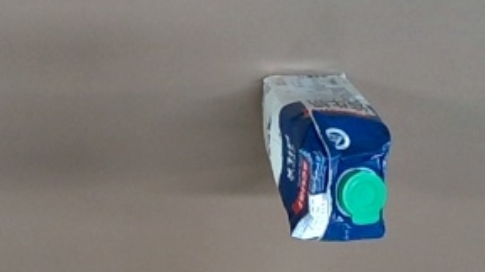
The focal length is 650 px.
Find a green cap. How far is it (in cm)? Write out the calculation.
Location: (359, 190)
Endpoints: (361, 168), (361, 224)
Apparent size = 224 − 168 = 56 px
Actual size ≈ 3.7 cm
Distance = focal length × actual size ÷ apparent size = 650 × 3.7 ÷ 56 = 42.9 cm
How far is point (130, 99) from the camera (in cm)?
61.7
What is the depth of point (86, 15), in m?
0.59
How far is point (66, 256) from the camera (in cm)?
66.8
